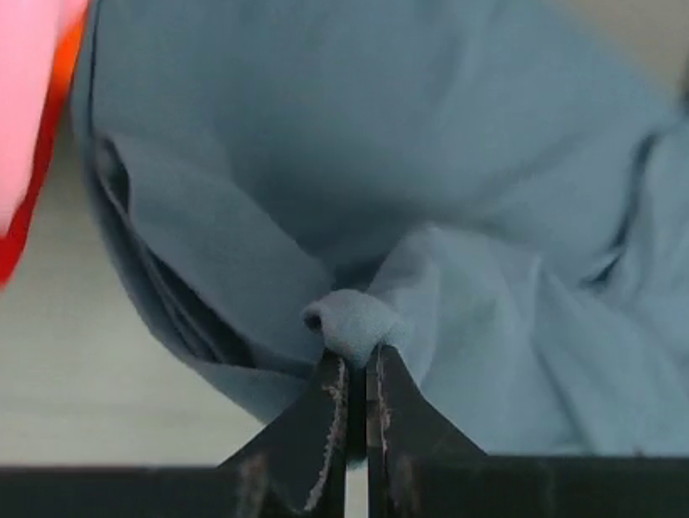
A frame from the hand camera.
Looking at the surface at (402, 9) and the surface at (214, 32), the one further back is the surface at (402, 9).
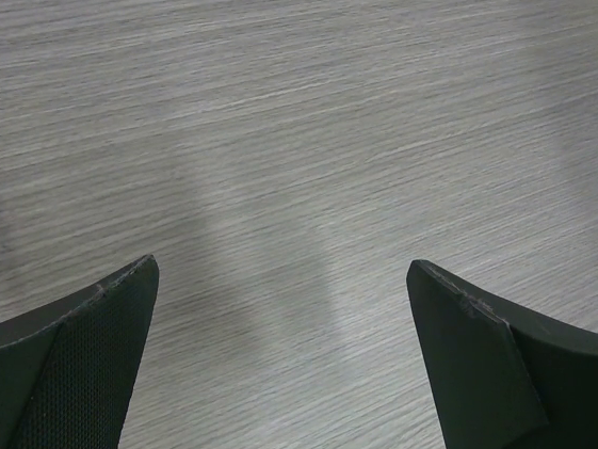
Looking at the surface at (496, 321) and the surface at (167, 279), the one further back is the surface at (167, 279).
